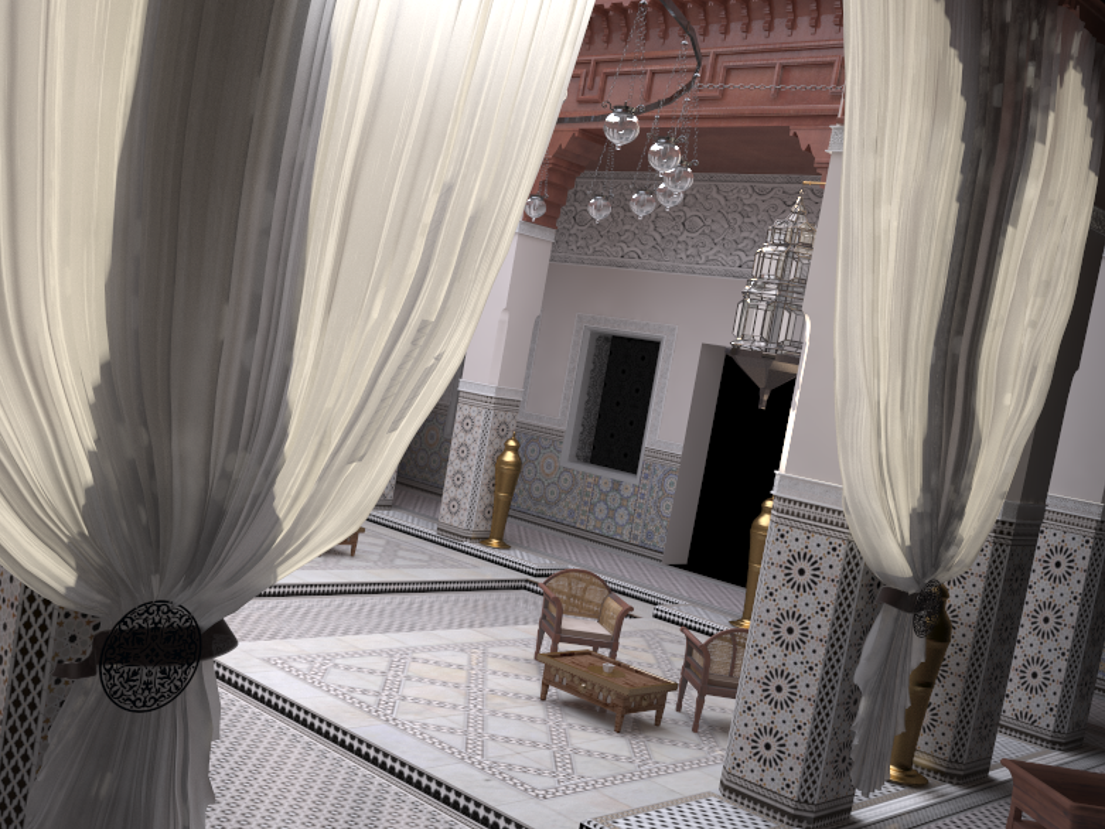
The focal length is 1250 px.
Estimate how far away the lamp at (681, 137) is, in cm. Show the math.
Edges: (696, 73), (679, 195)
Actual size ≈ 32.5 cm
Size in the image = √((696 - 679)² + (195 - 73)²) = 123 px
Depth = focal length × actual size / size in the image = 1250 × 32.5 / 123 = 330.3 cm
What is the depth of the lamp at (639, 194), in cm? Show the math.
Edges: (649, 129), (650, 216)
Actual size ≈ 27.1 cm
Size in the image = √((650 - 649)² + (216 - 129)²) = 87 px
Depth = focal length × actual size / size in the image = 1250 × 27.1 / 87 = 389.4 cm
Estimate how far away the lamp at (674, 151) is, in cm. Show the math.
Edges: (683, 96), (683, 200)
Actual size ≈ 29.7 cm
Size in the image = 200 - 96 = 104 px
Depth = focal length × actual size / size in the image = 1250 × 29.7 / 104 = 357.0 cm
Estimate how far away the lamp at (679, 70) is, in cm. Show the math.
Edges: (682, 41), (673, 172)
Actual size ≈ 31.6 cm
Size in the image = √((682 - 673)² + (172 - 41)²) = 131 px
Depth = focal length × actual size / size in the image = 1250 × 31.6 / 131 = 301.5 cm
